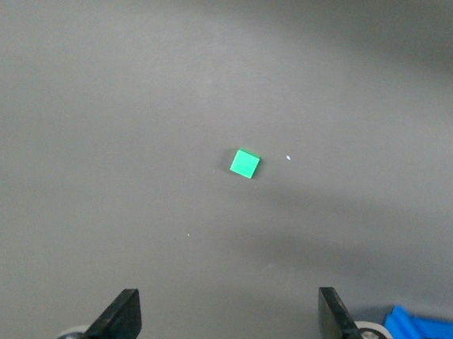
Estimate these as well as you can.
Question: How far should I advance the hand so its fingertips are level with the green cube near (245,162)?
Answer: About 336 mm, forward only.

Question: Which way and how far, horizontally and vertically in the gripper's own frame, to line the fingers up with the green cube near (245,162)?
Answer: Move 4 mm right and 82 mm up.

